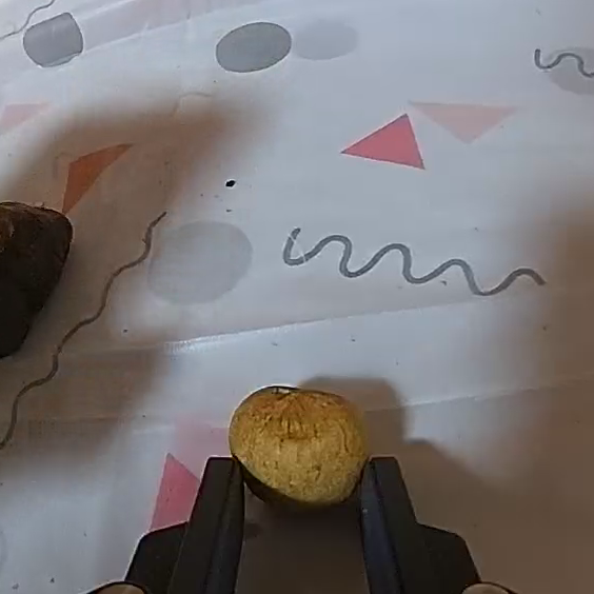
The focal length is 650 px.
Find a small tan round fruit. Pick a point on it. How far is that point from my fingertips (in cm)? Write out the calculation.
Where the fingertips would meet: at (305, 480), depth ~ 12.9 cm
Small tan round fruit: at (293, 440), depth ~ 11.6 cm
Ahead = object depth - fingertip depth = 11.6 - 12.9 = -1.3 cm
Right of the fingertips ~ -0.2 cm
Down from the fingertips ~ -1.1 cm
Distance = sqrt(ahead**2 + right**2 + down**2) = sqrt((-1.3)**2 + (-0.2)**2 + (-1.1)**2) = 1.7 cm
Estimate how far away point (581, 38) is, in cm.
21.4
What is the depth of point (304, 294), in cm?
16.6
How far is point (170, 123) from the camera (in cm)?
22.7
